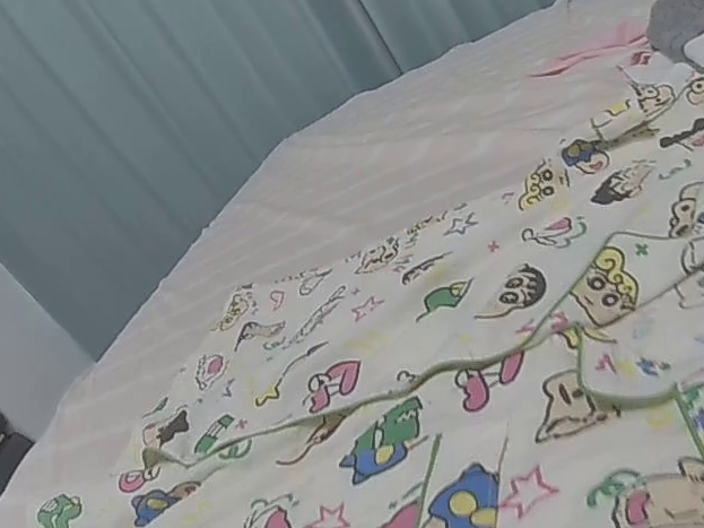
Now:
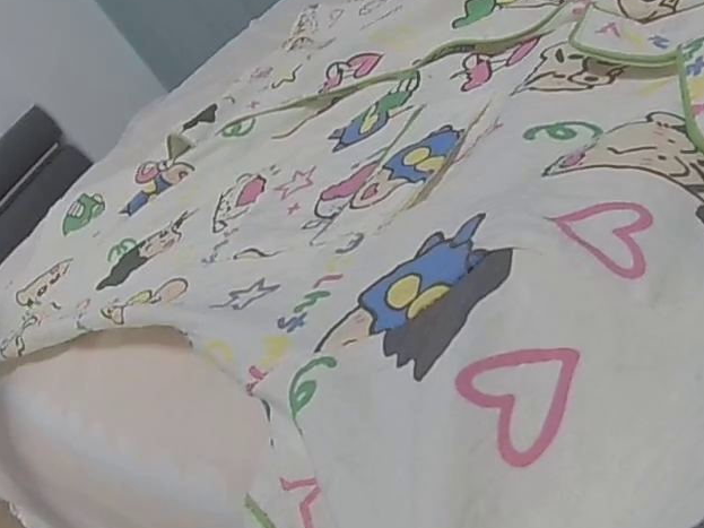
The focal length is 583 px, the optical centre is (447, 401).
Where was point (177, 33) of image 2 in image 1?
[76, 276]
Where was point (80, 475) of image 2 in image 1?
out of view
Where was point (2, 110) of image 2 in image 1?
out of view
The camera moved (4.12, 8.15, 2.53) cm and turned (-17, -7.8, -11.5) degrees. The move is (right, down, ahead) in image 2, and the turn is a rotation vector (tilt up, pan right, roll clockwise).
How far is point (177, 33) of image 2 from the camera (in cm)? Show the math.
Match in image 1: (76, 276)
Lens distortion: too large to triangulate
Depth ≈ 185.5 cm
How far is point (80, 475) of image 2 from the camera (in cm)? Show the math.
Match in image 1: out of view, so can't triangulate
Depth ≈ 25.2 cm
